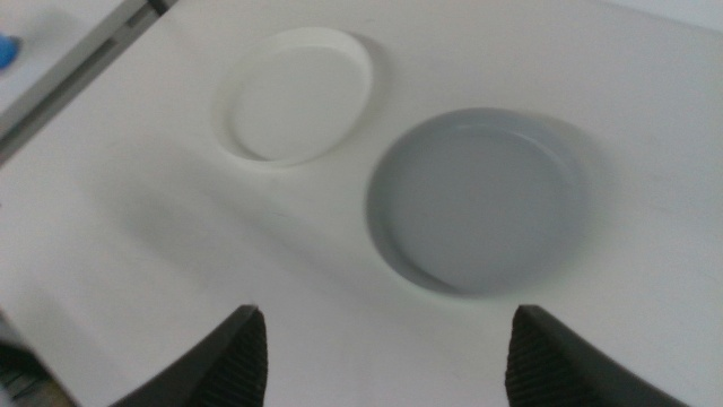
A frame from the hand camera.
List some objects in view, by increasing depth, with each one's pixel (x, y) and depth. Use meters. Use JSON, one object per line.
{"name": "white plate", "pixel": [481, 200], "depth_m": 0.435}
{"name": "white plate", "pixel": [294, 96], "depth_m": 0.564}

